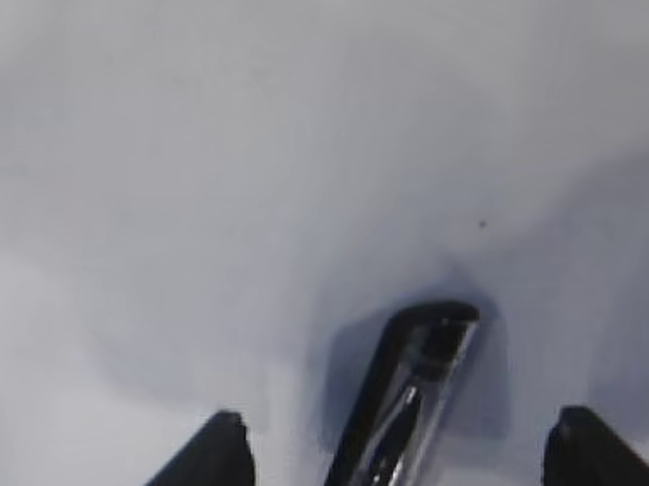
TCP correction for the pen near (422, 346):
0.5 centimeters to the right / 1.0 centimeters up
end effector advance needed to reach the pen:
0.8 centimeters
